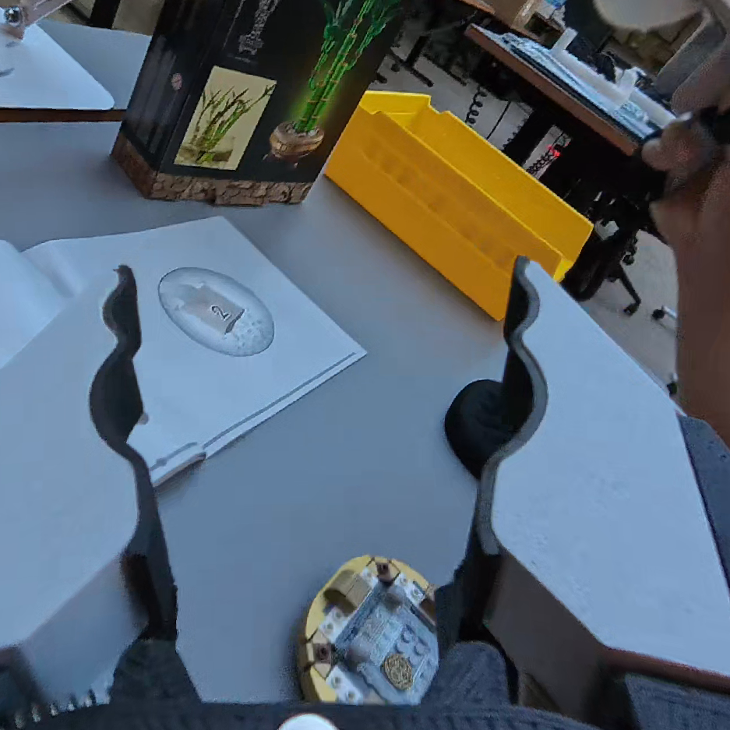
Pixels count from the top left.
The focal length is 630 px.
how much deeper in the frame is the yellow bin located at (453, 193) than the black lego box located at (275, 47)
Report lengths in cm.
20.0
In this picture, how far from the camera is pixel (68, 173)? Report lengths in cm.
45.2
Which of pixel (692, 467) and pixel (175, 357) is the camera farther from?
pixel (175, 357)
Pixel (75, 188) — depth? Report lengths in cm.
44.5
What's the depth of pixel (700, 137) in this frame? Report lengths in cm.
42.0
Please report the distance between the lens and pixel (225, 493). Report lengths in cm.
34.0
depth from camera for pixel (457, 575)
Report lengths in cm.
38.7
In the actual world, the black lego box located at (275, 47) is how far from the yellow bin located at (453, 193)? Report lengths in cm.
26.1
